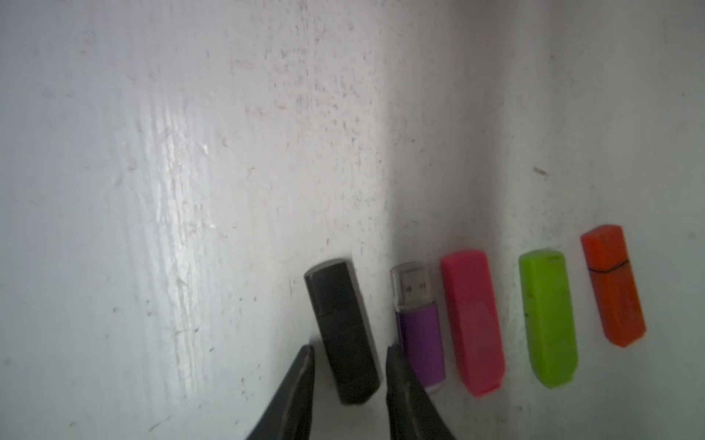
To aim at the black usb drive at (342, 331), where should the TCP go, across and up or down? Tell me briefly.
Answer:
0.4 cm left and 1.1 cm up.
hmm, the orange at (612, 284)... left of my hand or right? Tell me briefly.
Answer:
I'm going with right.
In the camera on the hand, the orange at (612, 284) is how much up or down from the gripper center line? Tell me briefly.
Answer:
Offset is 0.9 cm up.
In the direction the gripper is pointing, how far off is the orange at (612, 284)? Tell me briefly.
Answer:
It's 3.0 cm.
